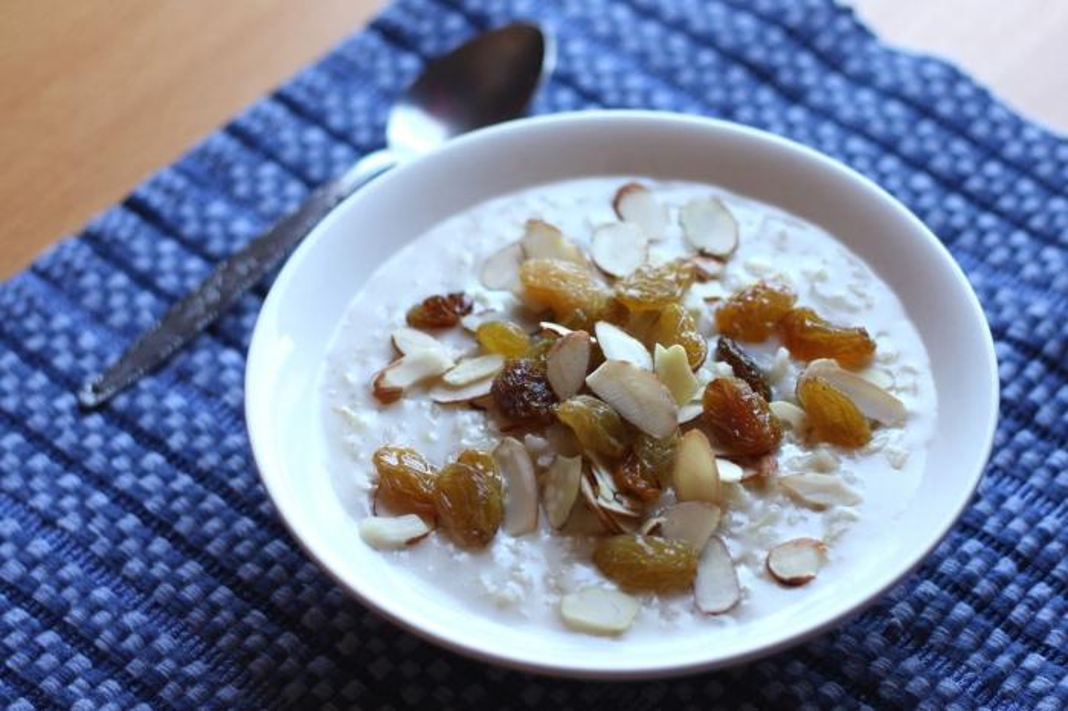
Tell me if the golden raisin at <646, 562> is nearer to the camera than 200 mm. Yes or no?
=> no
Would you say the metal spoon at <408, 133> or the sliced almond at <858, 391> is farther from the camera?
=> the metal spoon
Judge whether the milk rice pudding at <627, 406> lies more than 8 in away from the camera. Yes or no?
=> yes
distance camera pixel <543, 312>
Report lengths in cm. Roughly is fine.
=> 39 cm
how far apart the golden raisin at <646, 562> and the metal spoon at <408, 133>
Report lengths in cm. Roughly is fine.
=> 15 cm
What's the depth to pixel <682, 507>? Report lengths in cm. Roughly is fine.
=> 35 cm
